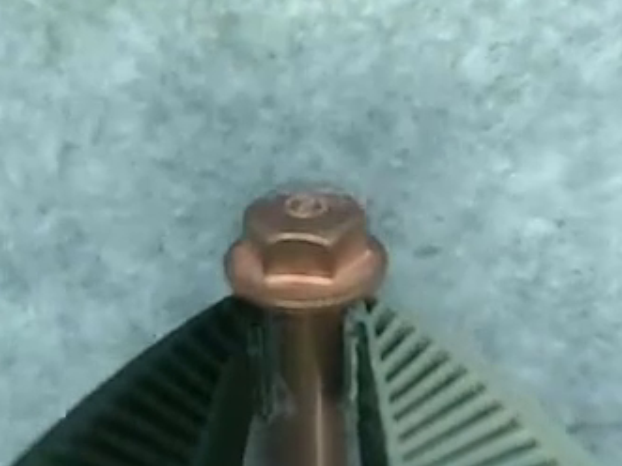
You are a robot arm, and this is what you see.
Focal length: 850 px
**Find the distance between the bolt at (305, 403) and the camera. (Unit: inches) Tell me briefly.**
Depth: 4.5 in.

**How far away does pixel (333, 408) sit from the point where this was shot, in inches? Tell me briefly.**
That's 4.6 in.

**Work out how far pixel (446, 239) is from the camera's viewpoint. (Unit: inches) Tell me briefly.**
I'd estimate 4.7 in.

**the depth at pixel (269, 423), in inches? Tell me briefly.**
4.7 in, roughly.

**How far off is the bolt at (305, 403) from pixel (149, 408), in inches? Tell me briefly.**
Looks like 0.9 in.

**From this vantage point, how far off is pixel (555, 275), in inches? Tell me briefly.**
That's 4.7 in.

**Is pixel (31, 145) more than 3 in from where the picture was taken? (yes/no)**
Yes.

